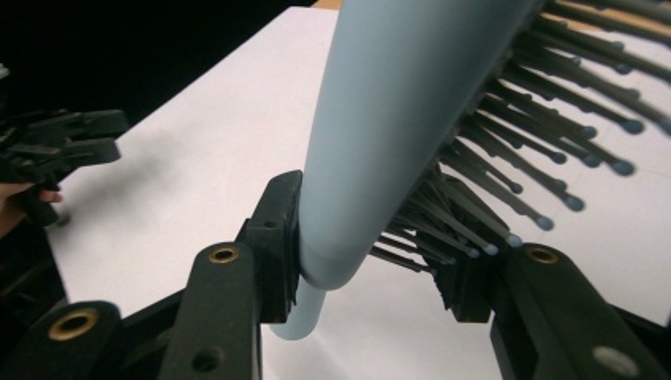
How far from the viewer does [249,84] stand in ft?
1.54

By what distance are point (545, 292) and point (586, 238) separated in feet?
0.61

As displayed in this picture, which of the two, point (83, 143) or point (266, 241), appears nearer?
point (266, 241)

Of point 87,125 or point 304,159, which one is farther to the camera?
point 87,125

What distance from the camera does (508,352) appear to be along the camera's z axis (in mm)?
69

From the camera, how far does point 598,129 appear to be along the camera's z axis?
0.824ft

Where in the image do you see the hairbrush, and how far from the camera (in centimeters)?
(396, 119), 5.1 centimeters

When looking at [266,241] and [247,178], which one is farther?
[247,178]

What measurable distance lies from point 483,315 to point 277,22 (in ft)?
1.97

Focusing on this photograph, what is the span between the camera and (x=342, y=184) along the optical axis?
6.3 cm

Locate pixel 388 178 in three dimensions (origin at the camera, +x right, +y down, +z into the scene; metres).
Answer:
(0.009, -0.002, 0.060)

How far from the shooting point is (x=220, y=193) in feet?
1.13

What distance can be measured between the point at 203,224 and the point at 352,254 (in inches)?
10.92

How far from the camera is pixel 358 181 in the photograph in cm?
6.1

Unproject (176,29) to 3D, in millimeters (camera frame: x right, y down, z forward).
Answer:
(-428, -433, 923)

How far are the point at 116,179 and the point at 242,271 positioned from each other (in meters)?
0.44

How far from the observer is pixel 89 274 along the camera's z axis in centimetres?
32.8

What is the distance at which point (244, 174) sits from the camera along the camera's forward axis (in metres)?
0.35
